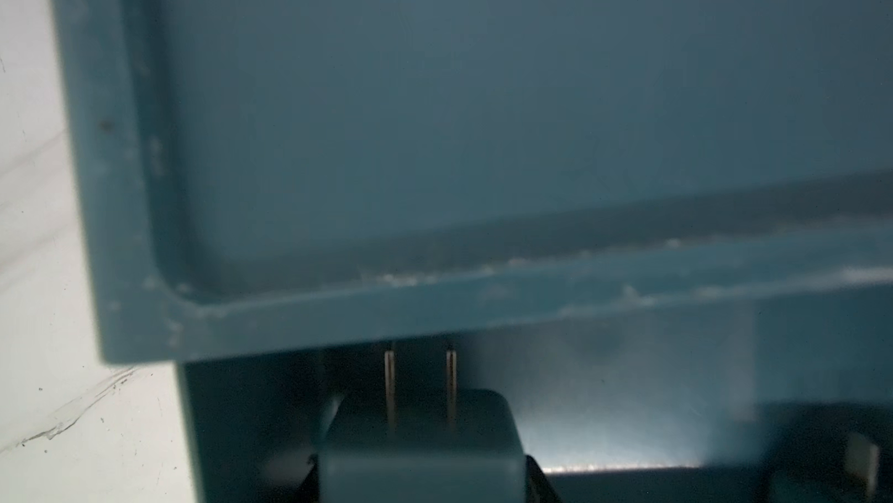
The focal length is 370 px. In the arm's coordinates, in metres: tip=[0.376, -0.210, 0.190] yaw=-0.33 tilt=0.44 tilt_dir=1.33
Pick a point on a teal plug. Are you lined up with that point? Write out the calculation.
Teal plug: at (418, 444)
Spot straight below the gripper: (413, 470)
Offset right in the image ≈ 0.002 m
Offset up in the image ≈ 0.019 m
Image right, in the arm's axes = (cos(yaw), sin(yaw)) = (cos(-0.33), sin(-0.33)) = (0.946, -0.324)
Image up, in the arm's axes = (-sin(yaw), cos(yaw)) = (0.324, 0.946)
Move = offset right × image right + offset up × image up = 0.002 × (0.946, -0.324) + 0.019 × (0.324, 0.946) = (0.008, 0.017) m
New position = tip + move = (0.376, -0.210) + (0.008, 0.017) = (0.384, -0.193) m
Length of the move = √(0.008² + 0.017²) = 0.019 m
Lined up (within 0.02 m)? 0.019 < 0.02, so yes
